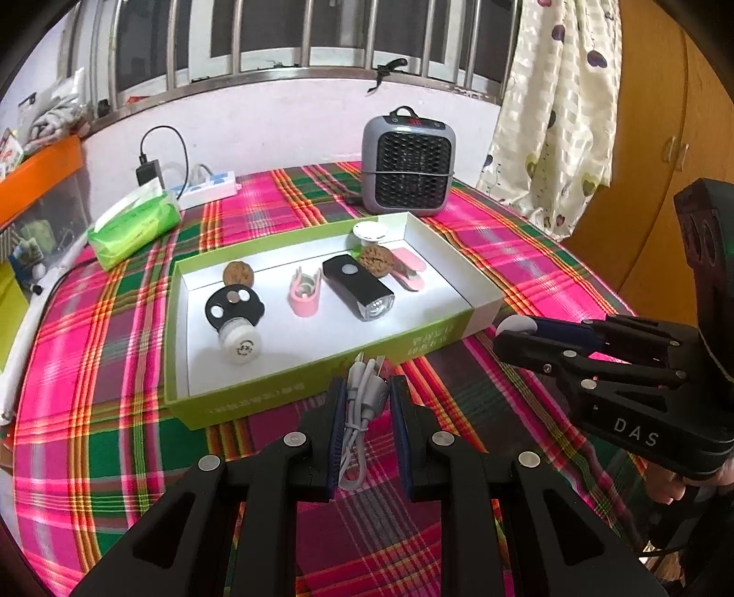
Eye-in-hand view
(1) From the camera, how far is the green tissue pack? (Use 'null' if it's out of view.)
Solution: About 26.2 cm
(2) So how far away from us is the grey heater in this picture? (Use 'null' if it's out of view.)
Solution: About 30.1 cm
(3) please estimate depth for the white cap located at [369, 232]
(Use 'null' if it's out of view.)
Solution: About 25.5 cm
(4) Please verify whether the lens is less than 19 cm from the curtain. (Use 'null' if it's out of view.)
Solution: No
